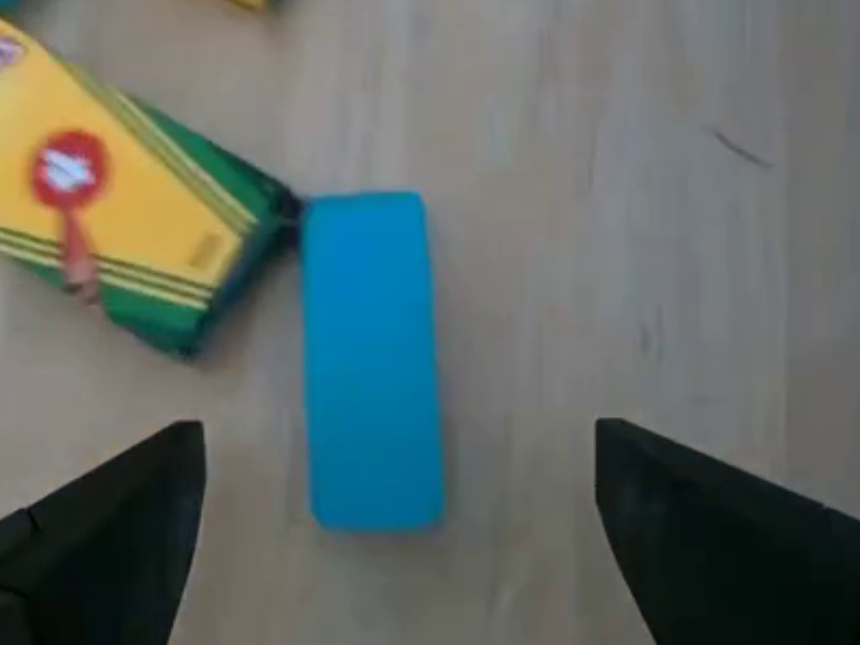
[request] Give me a length estimate for the light-blue block near (365, 256).
[reply] 5.5 centimeters
[request] What distance is the yellow crayon box near (144, 219) from the camera at?
[reply] 11.7 centimeters
[request] Give your best guess for how wide the light-blue block near (365, 256) is.
[reply] 2.1 centimeters
[request] Please tell me the depth of the light-blue block near (365, 256) as seen from the camera.
[reply] 11.8 centimeters
